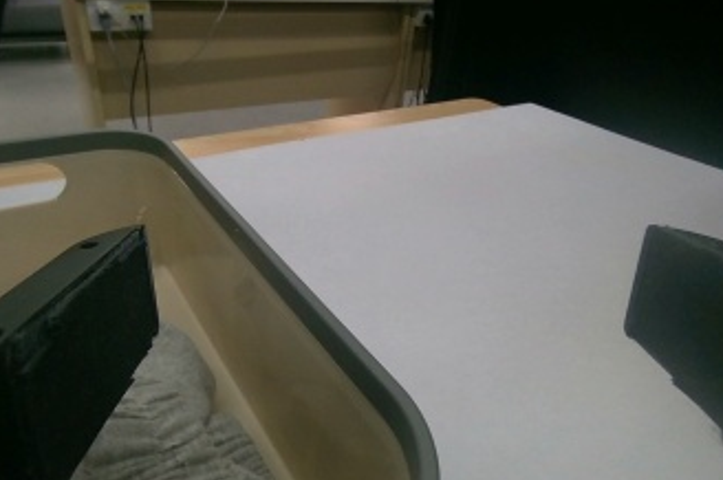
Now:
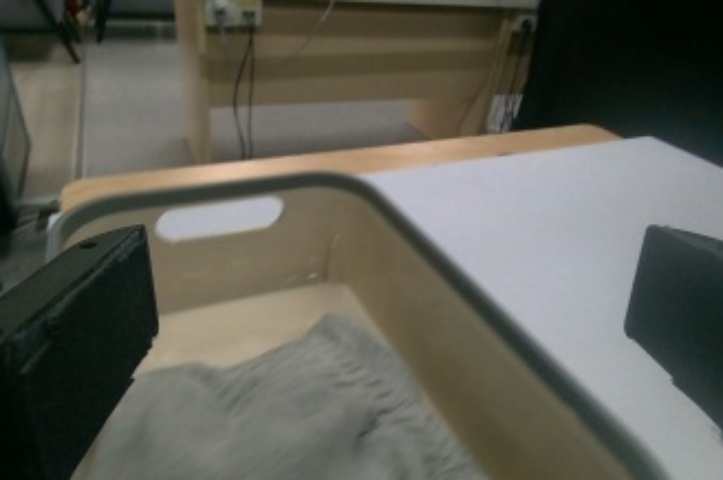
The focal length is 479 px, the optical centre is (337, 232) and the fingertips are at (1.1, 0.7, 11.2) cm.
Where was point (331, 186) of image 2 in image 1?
[124, 147]
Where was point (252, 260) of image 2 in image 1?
[36, 242]
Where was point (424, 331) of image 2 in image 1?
[236, 318]
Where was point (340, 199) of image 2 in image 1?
[136, 162]
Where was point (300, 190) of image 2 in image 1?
[84, 154]
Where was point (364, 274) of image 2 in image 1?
[177, 252]
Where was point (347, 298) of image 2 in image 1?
[168, 283]
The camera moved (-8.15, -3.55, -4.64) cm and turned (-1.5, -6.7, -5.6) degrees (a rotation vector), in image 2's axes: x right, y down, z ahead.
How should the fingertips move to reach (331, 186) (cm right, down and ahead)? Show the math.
Same point in image 1: (124, 147)
Lens distortion: small
Without the rotation = (124, 147) rotated by (1.5, 6.7, 5.6) degrees = (196, 121)
Parallax in x = 196 − 331 = -135 px
Pixels from centre = 196 − 337 = -141 px
Depth = (focal length × move right − pixels from centre × move ahead) / parallax = (479 × (-8.15) − (-141) × (-4.64)) / (-135) = (-3903.85 − 654.24) / (-135) = -4558.09 / (-135) = 33.8 cm
Right of the camera = (x − centre x) × depth / focal length = (331 − 337) × 33.8 / 479 = -0.4 cm
Down from the camera = (y − centre y) × depth / focal length = (186 − 232) × 33.8 / 479 = -3.2 cm
Offset = (right, down, depth) − fingertips = (-0.4, -3.2, 33.8) − (1.1, 0.7, 11.2) = (-1.5, -3.9, 22.6) cm
Between the fingers? no
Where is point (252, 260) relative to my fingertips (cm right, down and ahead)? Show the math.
Same point in image 1: (36, 242)
Lens distortion: small
Without the rotation = (36, 242) rotated by (1.5, 6.7, 5.6) degrees = (110, 204)
Parallax in x = 110 − 252 = -142 px
Pixels from centre = 110 − 337 = -227 px
Depth = (focal length × move right − pixels from centre × move ahead) / parallax = (479 × (-8.15) − (-227) × (-4.64)) / (-142) = (-3903.85 − 1053.28) / (-142) = -4957.13 / (-142) = 34.9 cm
Right of the camera = (x − centre x) × depth / focal length = (252 − 337) × 34.9 / 479 = -6.2 cm
Down from the camera = (y − centre y) × depth / focal length = (260 − 232) × 34.9 / 479 = 2.0 cm
Offset = (right, down, depth) − fingertips = (-6.2, 2.0, 34.9) − (1.1, 0.7, 11.2) = (-7.3, 1.3, 23.7) cm
Between the fingers? no
